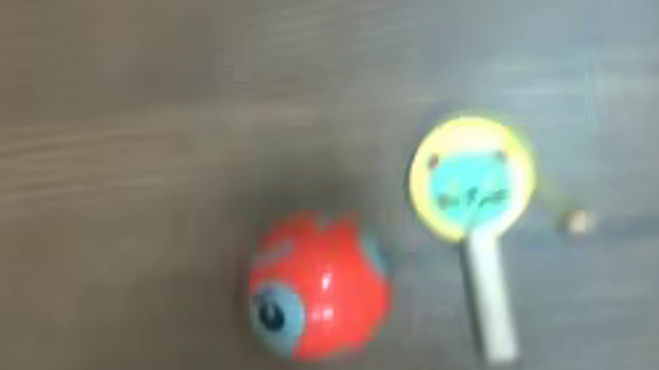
1. Planning a pinch grasp on the red ball near [321, 292]: how wide is it?
A grasp on the red ball near [321, 292] requires a jaw opening of about 5.3 cm.
2. distance camera the red ball near [321, 292]
In this image, the depth of the red ball near [321, 292] is roughly 31.6 cm.
